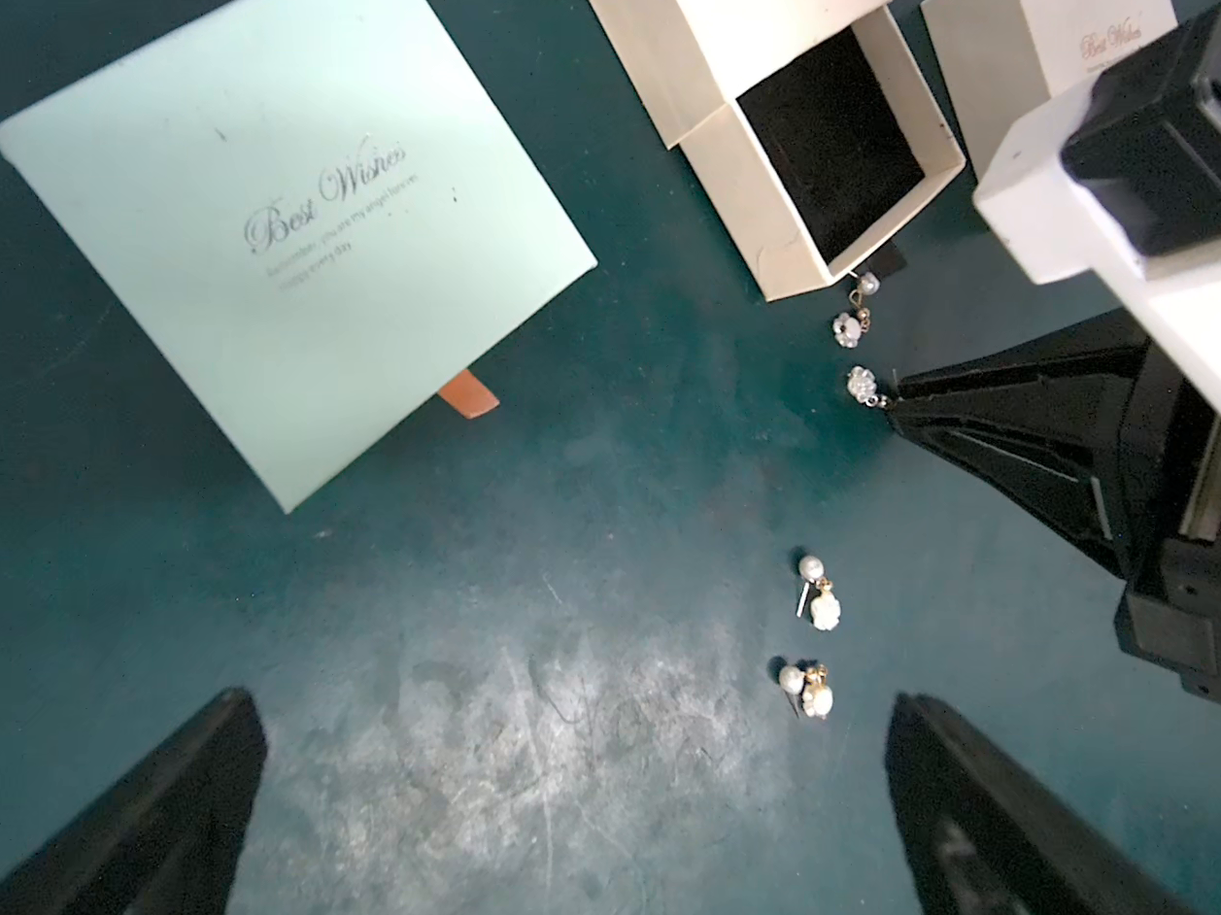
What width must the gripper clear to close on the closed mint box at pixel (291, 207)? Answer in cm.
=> Approx. 8.9 centimeters
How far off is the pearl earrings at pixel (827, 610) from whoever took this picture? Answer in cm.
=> Approx. 22.2 centimeters
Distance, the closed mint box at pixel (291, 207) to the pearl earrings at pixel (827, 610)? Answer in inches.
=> Approx. 7.9 inches
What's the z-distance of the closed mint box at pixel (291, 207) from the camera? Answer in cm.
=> Approx. 13.8 centimeters
